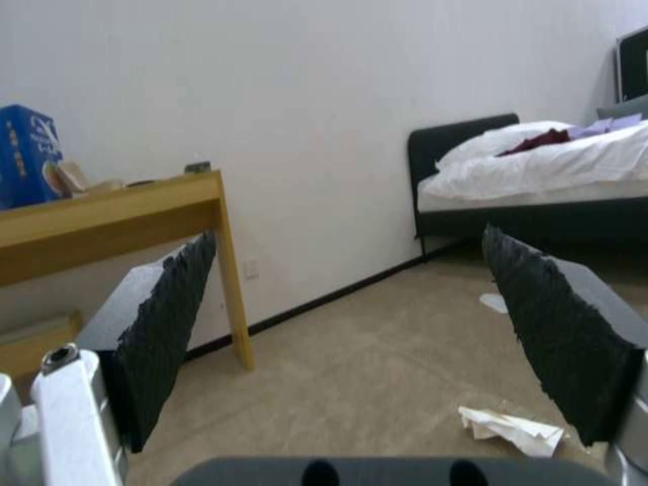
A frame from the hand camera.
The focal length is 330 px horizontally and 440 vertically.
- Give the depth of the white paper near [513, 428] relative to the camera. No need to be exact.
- 0.9 meters
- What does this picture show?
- A gripper's two jaws frame a tilted view of a bedroom, with a wooden table on the left, a bed on the right and crumpled paper on the floor.
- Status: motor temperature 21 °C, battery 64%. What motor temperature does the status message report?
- The motor temperature is 21 °C.
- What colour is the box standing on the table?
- The box is mostly blue.
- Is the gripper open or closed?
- It is open.
